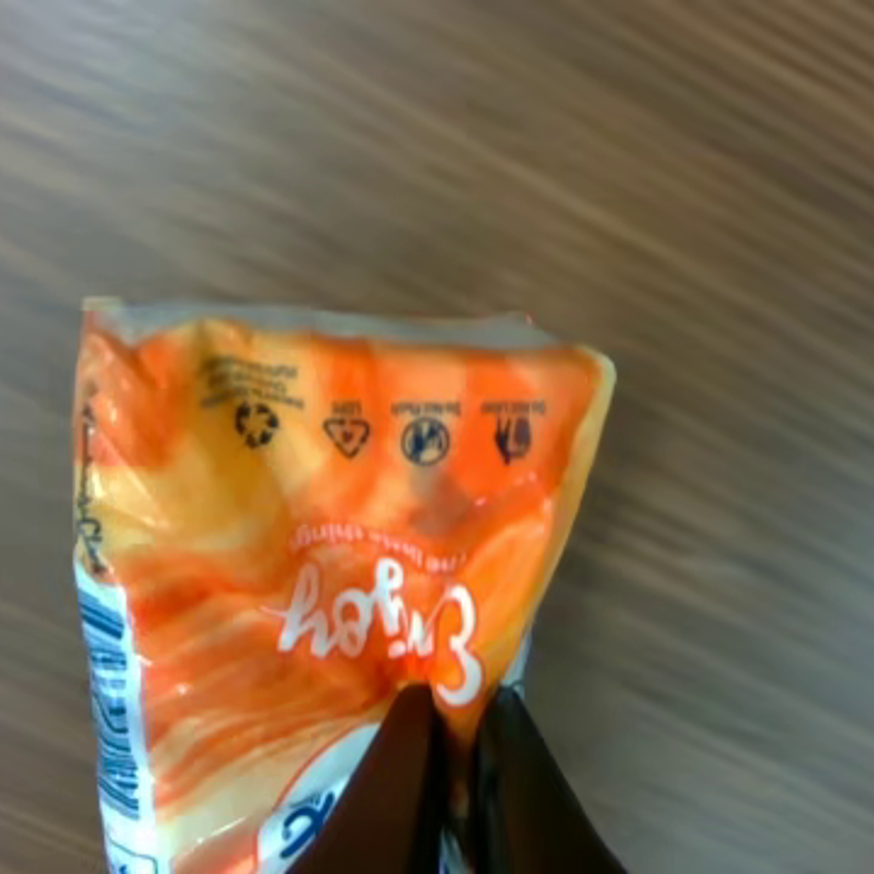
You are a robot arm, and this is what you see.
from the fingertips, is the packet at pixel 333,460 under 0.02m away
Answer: no
